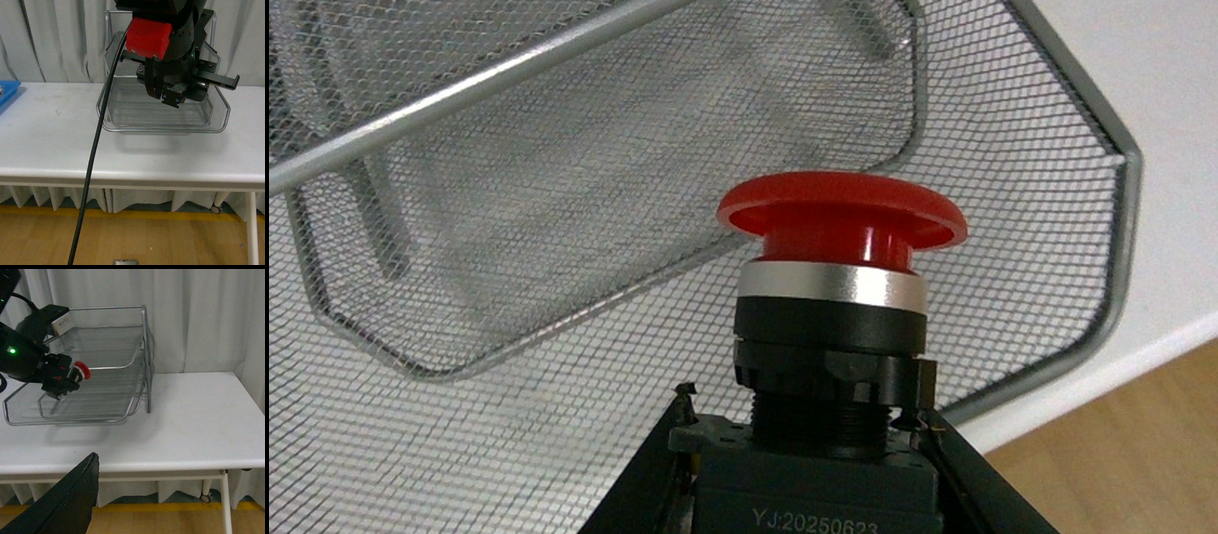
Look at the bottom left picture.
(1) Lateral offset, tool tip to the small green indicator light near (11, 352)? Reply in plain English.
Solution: Estimate: 20.5 centimetres to the left.
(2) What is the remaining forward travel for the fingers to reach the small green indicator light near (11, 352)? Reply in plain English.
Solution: The small green indicator light near (11, 352): 20.4 centimetres.
